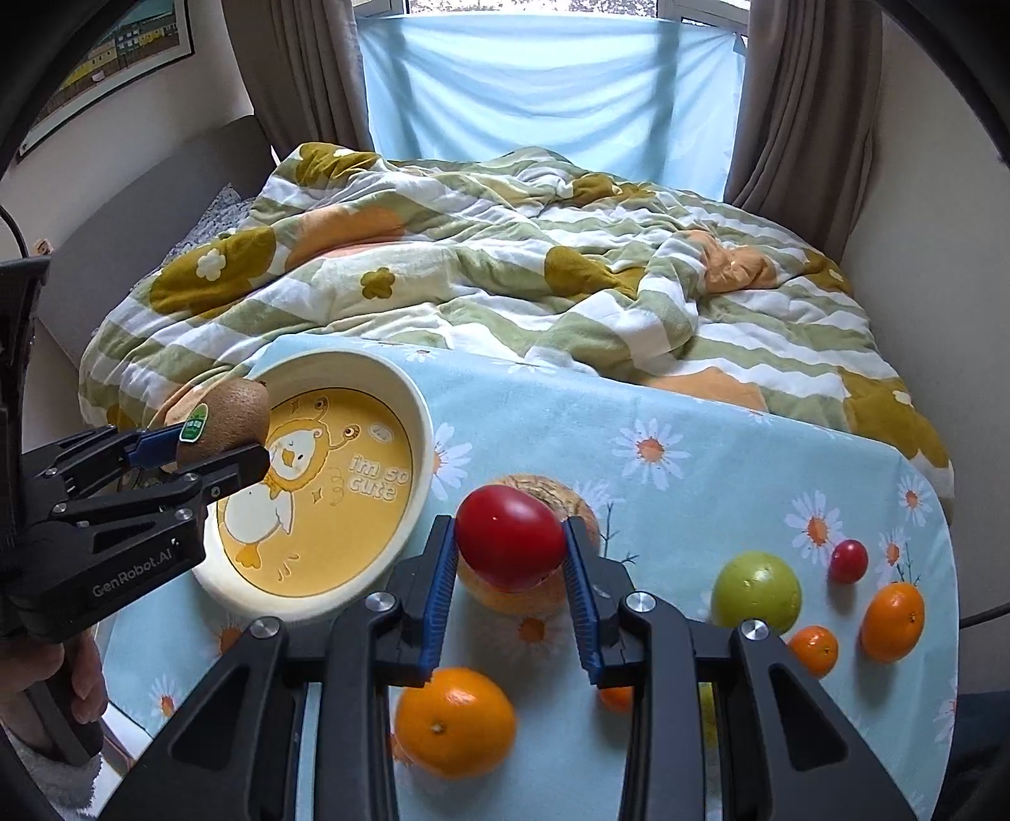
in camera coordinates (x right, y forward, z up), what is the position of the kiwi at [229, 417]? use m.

[-0.128, 0.147, 0.007]

